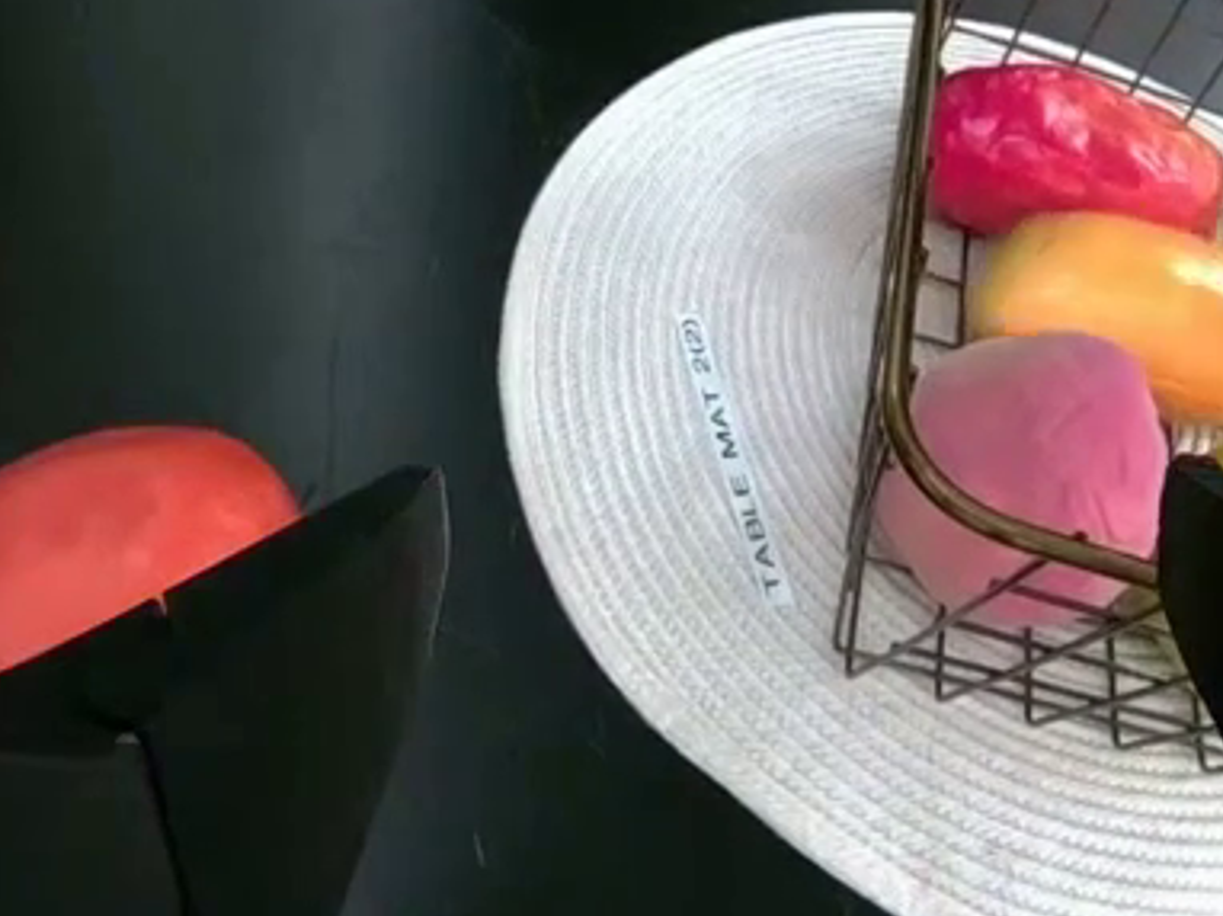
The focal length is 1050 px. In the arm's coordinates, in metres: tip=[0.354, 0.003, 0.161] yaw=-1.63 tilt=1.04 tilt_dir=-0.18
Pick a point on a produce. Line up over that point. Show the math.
Produce: at (1118, 280)
Spot straight below the gripper: (632, 869)
Offset right in the image ≈ 0.132 m
Offset up in the image ≈ 0.156 m
Image right, in the arm's axes = (cos(yaw), sin(yaw)) = (cos(-1.63), sin(-1.63)) = (-0.059, -0.998)
Image up, in the arm's axes = (-sin(yaw), cos(yaw)) = (0.998, -0.059)
Move = offset right × image right + offset up × image up = 0.132 × (-0.059, -0.998) + 0.156 × (0.998, -0.059) = (0.148, -0.141) m
New position = tip + move = (0.354, 0.003) + (0.148, -0.141) = (0.502, -0.138) m
Length of the move = √(0.148² + (-0.141)²) = 0.204 m
Lined up already (within 0.02 m)? 0.204 ≥ 0.02, so no
